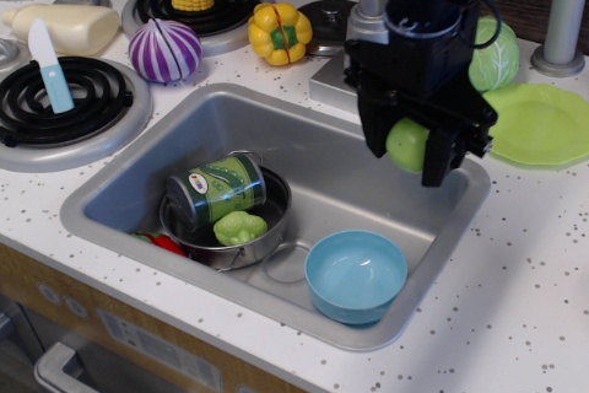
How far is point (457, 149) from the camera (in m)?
0.422
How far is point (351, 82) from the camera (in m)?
0.449
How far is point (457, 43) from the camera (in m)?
0.397
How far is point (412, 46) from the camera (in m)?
0.384
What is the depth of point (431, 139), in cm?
41.7
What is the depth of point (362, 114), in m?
0.445
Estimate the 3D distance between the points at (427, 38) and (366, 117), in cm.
8.7
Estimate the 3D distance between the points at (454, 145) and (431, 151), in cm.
1.5
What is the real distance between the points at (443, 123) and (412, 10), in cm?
6.9
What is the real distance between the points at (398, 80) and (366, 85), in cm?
2.8
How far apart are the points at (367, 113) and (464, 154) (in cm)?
6.2
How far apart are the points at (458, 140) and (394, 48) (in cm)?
6.2
